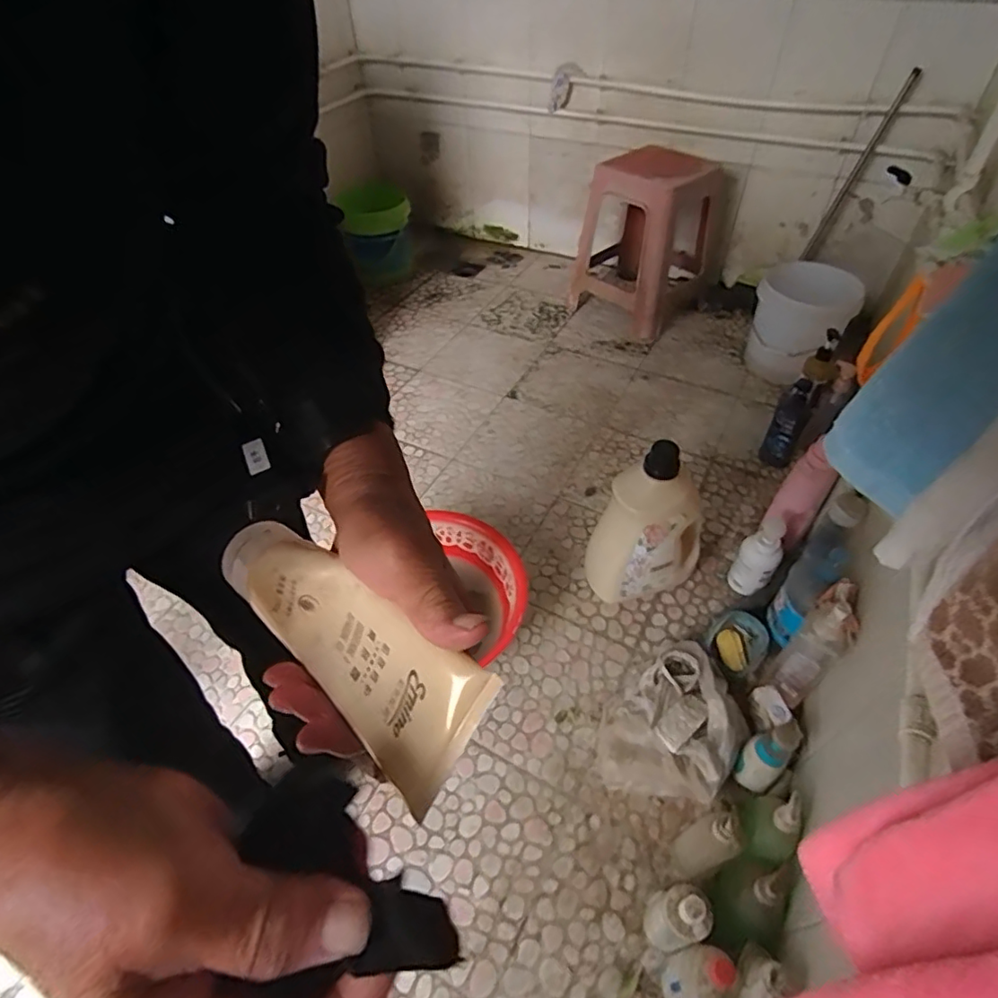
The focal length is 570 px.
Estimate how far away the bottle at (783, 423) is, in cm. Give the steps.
Opposite edges: (806, 377), (769, 466)
Real size ≈ 23.4 cm
Size in pixels = sqrt((806 - 769)^2 + (466 - 377)^2) = 96 px
Depth = focal length * real size / size in pixels = 570 * 23.4 / 96 = 138.9 cm
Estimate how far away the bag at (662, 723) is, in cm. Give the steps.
Opposite edges: (681, 641), (681, 800)
Real size ≈ 26.7 cm
Size in pixels = 800 - 641 = 159 px
Depth = focal length * real size / size in pixels = 570 * 26.7 / 159 = 95.7 cm
